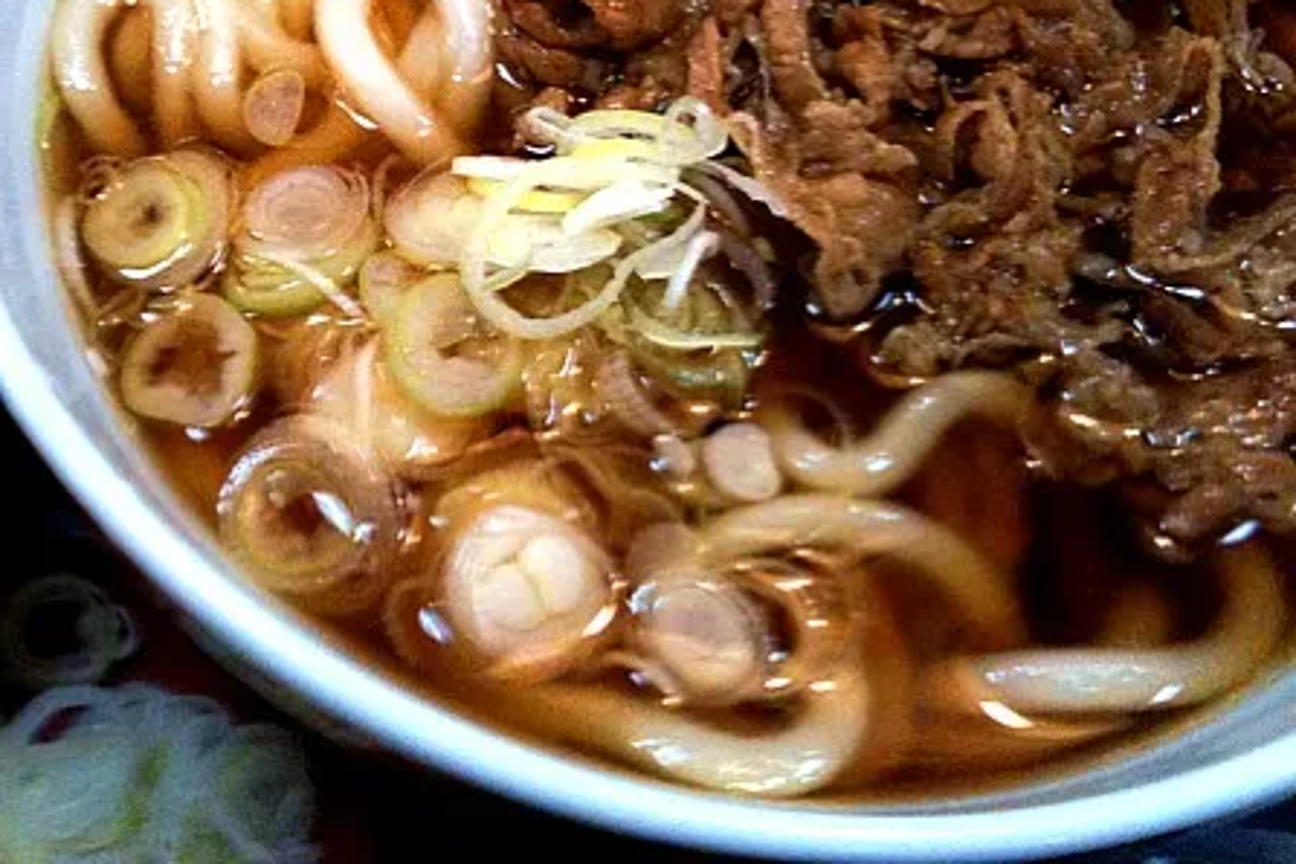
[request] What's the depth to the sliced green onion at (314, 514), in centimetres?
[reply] About 29.3 centimetres
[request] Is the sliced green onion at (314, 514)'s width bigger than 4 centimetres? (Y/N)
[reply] N
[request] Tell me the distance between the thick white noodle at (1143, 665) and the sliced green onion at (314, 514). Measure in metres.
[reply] About 0.094 metres
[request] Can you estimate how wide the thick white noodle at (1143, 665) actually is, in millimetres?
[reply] About 7 millimetres
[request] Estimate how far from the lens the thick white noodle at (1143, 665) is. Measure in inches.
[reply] About 11.1 inches
